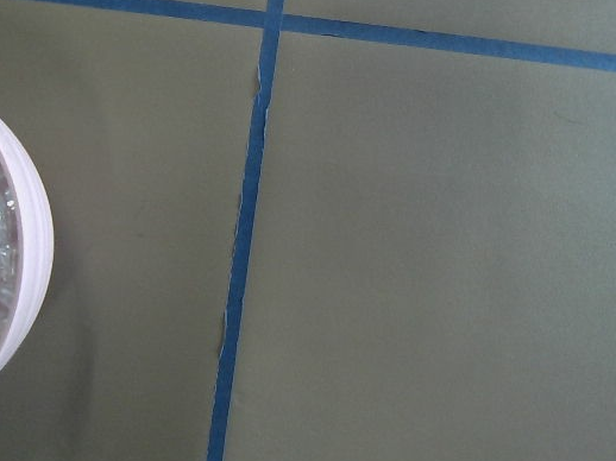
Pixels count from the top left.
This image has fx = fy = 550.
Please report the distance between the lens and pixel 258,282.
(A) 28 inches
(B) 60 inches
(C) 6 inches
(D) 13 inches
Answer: (D)
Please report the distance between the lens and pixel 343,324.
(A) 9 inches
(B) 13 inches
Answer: (B)
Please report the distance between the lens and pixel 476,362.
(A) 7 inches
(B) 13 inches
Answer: (B)
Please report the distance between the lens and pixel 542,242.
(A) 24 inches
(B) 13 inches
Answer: (B)
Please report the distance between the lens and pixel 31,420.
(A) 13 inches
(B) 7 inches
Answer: (A)
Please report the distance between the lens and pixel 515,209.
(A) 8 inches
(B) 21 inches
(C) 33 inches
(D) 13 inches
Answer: (D)
